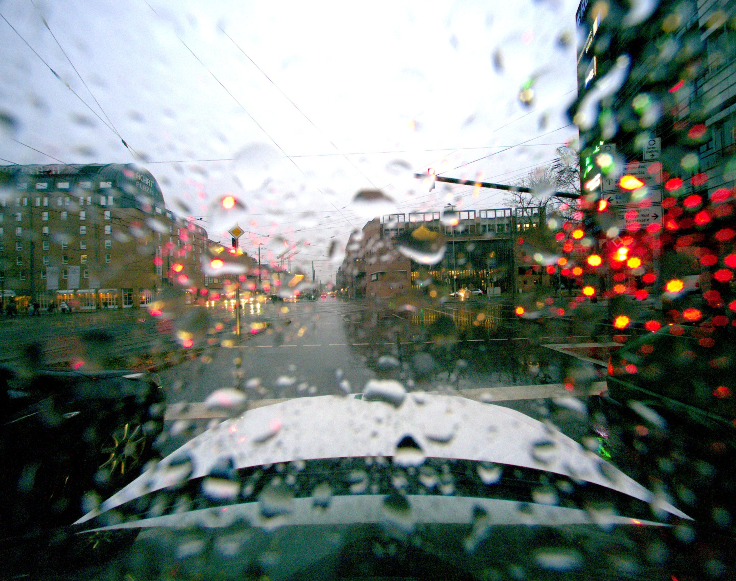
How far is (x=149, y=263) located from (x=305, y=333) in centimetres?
6487

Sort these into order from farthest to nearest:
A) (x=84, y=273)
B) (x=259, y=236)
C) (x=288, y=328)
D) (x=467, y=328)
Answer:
(x=84, y=273)
(x=467, y=328)
(x=288, y=328)
(x=259, y=236)

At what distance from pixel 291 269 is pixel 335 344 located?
16.0 ft

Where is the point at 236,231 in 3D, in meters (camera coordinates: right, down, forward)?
(-5.26, -2.18, 10.56)

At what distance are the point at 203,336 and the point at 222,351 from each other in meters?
4.46

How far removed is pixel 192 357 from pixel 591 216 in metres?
16.1

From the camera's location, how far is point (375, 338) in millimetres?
8651

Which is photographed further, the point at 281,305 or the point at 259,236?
the point at 281,305

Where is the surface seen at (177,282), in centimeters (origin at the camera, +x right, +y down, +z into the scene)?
(-4768, -157, 6707)

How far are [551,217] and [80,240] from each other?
75595mm

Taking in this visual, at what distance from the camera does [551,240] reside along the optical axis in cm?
1345

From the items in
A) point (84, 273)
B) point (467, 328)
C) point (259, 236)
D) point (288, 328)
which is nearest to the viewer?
point (259, 236)

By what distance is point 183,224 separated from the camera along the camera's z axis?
32.1 feet

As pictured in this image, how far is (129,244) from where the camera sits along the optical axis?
52.8 metres

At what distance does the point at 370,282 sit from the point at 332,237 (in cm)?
5557

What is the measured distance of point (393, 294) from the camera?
2570 inches

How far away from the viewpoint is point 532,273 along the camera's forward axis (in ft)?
210

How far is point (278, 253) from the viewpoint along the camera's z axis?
11.2 m

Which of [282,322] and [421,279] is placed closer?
[282,322]

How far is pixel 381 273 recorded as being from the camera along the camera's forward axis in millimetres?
68358

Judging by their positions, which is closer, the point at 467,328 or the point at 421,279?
the point at 467,328

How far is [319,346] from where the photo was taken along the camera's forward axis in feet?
24.8

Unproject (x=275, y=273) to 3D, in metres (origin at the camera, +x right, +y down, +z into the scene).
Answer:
(-4.00, -0.64, 11.24)
